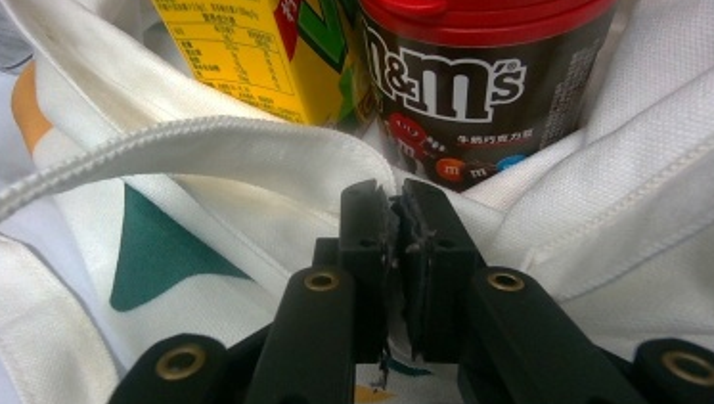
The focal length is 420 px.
* **the yellow juice box at (232, 35) depth value:** 4.2 in.
* **pixel (561, 253) distance from viewpoint:** 3.5 in.
* **viewer distance to the white tote bag at (259, 161):** 3.4 in.
* **depth reading for pixel (46, 224):** 6.3 in.
* **depth to pixel (464, 129):** 4.4 in.
* **point-to-point distance the yellow juice box at (232, 35)–the white tote bag at (259, 161):** 1.7 in.
